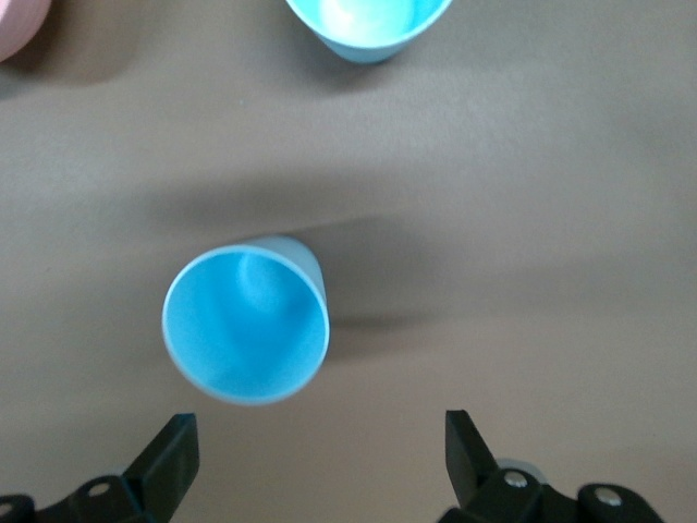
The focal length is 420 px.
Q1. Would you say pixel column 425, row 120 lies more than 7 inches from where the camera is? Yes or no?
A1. yes

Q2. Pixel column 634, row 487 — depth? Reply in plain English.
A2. 11.9 inches, roughly.

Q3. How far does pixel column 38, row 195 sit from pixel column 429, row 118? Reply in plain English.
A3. Around 9.6 inches.

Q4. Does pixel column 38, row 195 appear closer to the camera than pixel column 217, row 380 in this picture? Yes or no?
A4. no

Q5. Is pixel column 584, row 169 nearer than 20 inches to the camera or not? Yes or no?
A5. yes

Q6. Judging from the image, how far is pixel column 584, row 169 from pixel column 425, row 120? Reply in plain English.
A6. It comes to 3.9 inches.

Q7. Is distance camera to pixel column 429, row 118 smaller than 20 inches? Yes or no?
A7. yes

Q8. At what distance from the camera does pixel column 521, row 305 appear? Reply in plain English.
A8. Roughly 10.7 inches.

